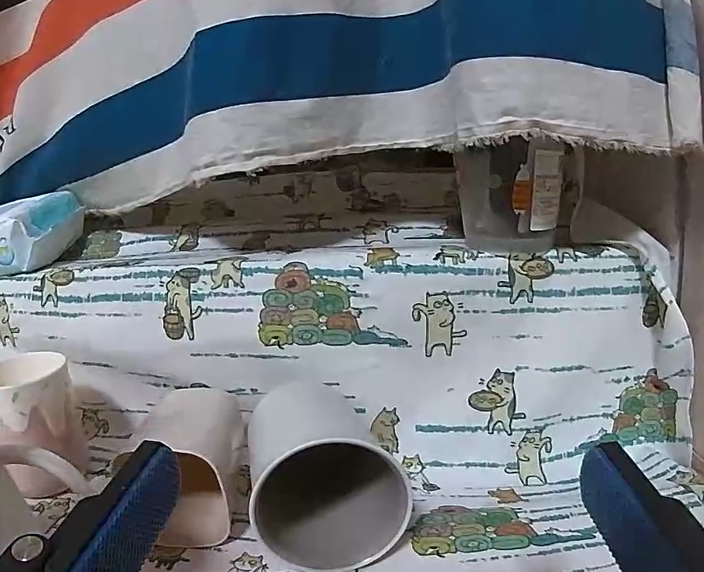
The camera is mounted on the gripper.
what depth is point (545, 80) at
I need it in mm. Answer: ~263 mm
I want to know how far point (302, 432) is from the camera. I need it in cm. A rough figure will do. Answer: ~23 cm
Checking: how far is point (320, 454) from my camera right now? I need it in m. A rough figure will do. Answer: ~0.32 m
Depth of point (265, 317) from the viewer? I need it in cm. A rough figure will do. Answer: ~36 cm
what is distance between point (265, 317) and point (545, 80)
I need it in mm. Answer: ~255 mm
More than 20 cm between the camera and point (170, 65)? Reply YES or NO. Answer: YES
